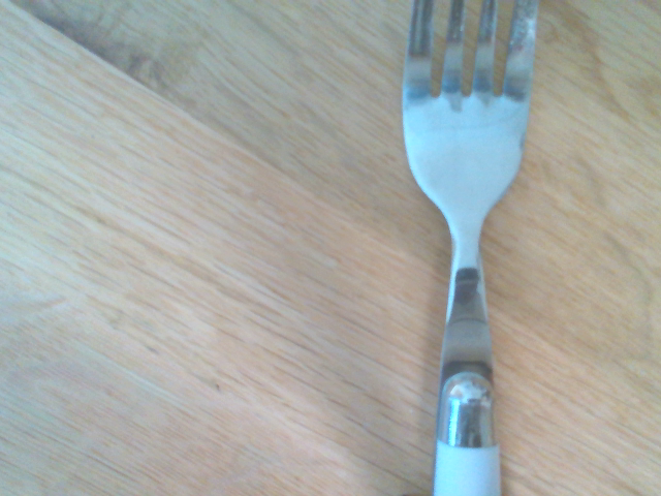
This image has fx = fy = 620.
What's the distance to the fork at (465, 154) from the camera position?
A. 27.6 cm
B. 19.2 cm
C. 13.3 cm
C.
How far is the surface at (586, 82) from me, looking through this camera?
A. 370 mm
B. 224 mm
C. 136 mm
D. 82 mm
C.
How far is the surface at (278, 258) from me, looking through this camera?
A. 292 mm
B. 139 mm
B.
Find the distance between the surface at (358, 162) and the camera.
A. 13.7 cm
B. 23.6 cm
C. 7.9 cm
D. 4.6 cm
A.
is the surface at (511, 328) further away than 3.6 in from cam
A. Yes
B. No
A.
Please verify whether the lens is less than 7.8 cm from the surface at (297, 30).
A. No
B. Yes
A.
